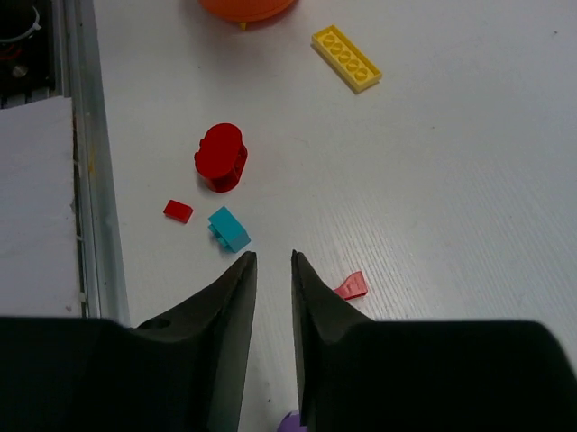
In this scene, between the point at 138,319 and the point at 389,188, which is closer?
the point at 138,319

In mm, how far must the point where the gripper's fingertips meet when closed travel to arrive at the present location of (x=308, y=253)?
185

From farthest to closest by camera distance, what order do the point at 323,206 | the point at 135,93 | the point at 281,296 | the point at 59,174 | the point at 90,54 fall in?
the point at 90,54 > the point at 135,93 > the point at 59,174 > the point at 323,206 > the point at 281,296

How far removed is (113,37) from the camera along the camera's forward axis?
459mm

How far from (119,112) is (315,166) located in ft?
0.79

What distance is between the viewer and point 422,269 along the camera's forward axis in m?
0.32

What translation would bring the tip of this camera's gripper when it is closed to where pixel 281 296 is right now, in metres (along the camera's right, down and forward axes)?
(0.000, 0.051, 0.169)

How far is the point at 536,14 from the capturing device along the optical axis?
422 millimetres

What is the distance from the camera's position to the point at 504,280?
1.017 ft

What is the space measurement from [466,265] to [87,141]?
1.386 feet

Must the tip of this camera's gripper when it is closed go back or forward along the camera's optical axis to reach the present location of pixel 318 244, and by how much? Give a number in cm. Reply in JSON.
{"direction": "forward", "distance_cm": 18.5}

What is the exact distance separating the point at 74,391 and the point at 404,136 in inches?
15.11

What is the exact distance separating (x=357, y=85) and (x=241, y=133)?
0.469ft

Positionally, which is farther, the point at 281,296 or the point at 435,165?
the point at 435,165

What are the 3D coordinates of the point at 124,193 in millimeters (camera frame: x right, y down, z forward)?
(-173, -30, 370)

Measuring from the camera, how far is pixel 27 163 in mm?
388

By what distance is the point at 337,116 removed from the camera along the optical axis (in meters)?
0.39

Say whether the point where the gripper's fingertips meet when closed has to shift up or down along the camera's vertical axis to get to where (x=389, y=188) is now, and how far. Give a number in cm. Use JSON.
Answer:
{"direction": "up", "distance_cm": 4.9}

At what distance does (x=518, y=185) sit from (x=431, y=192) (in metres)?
0.09

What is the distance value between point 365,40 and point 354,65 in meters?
0.05

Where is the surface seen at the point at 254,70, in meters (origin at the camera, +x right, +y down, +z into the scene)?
(-0.041, -0.180, 0.420)

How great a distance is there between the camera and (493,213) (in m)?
0.33

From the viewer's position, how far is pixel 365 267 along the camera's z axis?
1.060 ft

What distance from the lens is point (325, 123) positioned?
38.5 cm

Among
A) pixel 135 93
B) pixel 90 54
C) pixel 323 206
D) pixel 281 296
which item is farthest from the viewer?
pixel 90 54

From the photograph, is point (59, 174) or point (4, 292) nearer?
point (4, 292)

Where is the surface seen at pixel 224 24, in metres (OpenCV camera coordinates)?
(-0.083, -0.255, 0.453)
